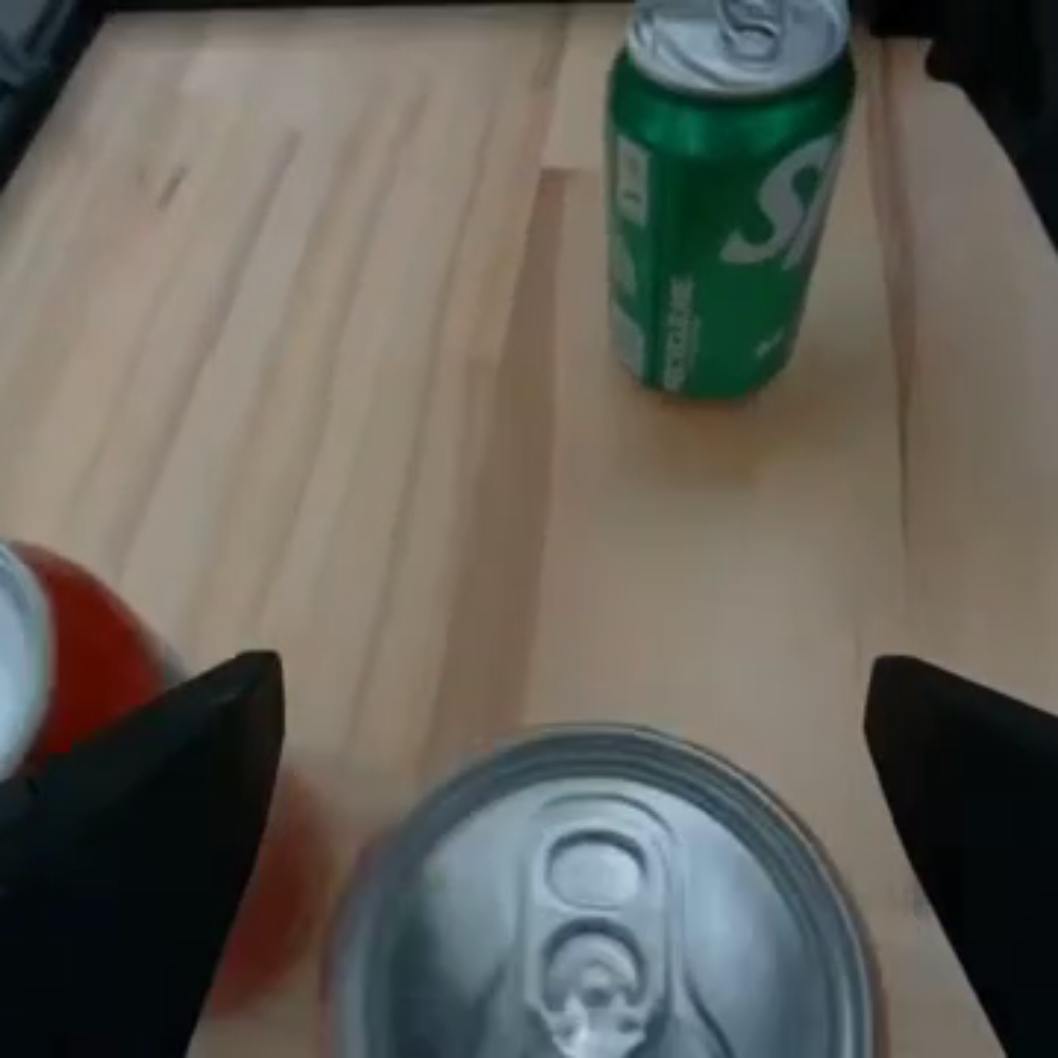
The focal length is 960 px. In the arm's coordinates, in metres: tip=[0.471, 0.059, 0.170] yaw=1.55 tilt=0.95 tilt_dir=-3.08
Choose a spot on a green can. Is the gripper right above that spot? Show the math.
Green can: at (733, 72)
Going straight down, the gripper lands at: (590, 712)
Gap right in the image ≈ 0.043 m
Gap up in the image ≈ 0.180 m
Image right, in the arm's axes = (cos(yaw), sin(yaw)) = (cos(1.55), sin(1.55)) = (0.021, 1.000)
Image up, in the arm's axes = (-sin(yaw), cos(yaw)) = (-1.000, 0.021)
Move = gap right · image right + gap up · image up = 0.043 · (0.021, 1.000) + 0.180 · (-1.000, 0.021) = (-0.179, 0.047) m
Target = tip + move = (0.471, 0.059) + (-0.179, 0.047) = (0.292, 0.106) m
Length of the move = √((-0.179)² + 0.047²) = 0.185 m
Lined up (within 0.02 m)? 0.185 ≥ 0.02, so no
